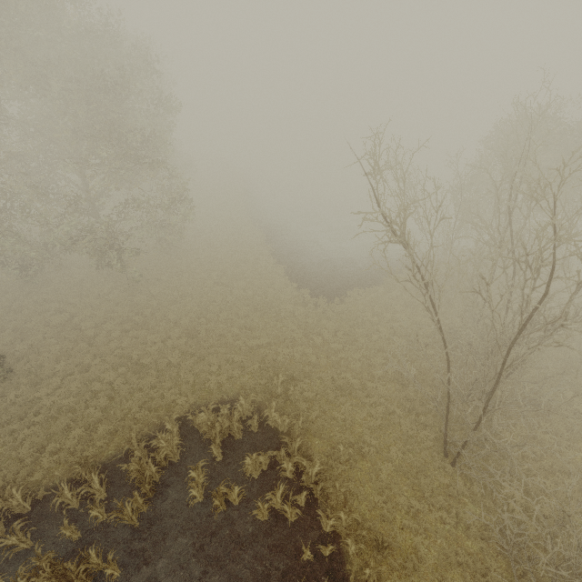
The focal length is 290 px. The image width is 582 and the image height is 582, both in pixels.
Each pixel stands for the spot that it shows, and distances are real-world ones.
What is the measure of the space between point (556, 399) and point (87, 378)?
930 inches

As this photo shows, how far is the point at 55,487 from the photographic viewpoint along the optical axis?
38.0ft

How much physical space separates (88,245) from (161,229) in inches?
230

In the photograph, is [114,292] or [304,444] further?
[114,292]

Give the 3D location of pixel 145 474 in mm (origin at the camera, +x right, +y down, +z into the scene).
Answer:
(-5337, 6700, 10641)

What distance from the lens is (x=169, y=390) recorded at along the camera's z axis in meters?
15.2

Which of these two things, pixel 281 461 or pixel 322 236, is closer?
pixel 281 461

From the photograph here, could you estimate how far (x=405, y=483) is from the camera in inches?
453

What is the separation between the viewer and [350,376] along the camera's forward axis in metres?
15.4

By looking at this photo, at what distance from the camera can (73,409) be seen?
46.9 feet

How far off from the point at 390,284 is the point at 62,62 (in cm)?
2397

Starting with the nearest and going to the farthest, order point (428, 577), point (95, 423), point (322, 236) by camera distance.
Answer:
point (428, 577) → point (95, 423) → point (322, 236)

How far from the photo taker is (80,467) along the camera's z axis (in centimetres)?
1109

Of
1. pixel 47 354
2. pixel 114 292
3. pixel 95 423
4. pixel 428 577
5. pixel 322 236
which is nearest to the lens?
pixel 428 577

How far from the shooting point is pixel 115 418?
536 inches

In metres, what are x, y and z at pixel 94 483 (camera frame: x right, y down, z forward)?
(-7.20, 7.04, 10.65)

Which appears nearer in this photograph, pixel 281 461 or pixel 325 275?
pixel 281 461

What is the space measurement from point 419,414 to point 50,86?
25.4m

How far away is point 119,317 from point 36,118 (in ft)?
49.9

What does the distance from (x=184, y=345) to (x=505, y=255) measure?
73.3 feet

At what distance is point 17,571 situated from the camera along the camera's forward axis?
28.5 ft
